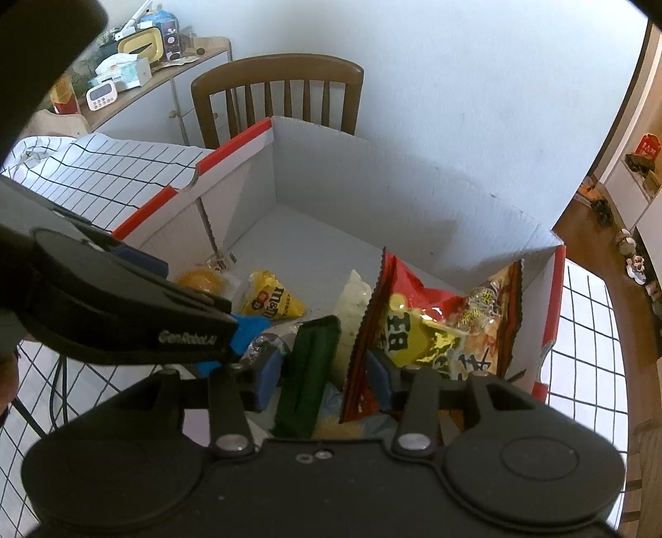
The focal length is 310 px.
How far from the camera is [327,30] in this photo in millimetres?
681

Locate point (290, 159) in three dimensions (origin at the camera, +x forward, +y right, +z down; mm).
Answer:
(277, -33, -117)

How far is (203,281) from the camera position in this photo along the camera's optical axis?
240 millimetres

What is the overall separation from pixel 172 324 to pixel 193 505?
5.4cm

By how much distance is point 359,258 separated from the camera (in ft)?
0.972

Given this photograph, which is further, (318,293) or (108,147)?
(108,147)

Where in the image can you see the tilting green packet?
(308, 372)

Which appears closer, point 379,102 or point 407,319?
point 407,319

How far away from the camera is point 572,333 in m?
0.253

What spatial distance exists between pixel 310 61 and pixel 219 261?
650 mm

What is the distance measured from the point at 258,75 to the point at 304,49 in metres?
0.236

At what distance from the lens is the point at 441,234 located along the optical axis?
0.815 ft

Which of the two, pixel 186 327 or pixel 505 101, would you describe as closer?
pixel 186 327

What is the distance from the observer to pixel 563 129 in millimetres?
648

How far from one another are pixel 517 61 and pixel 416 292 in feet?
2.883

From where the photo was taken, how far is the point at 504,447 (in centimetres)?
4.9

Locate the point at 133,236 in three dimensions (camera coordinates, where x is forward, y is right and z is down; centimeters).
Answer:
(18.3, -13.3, -3.2)

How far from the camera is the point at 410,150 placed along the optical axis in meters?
0.941
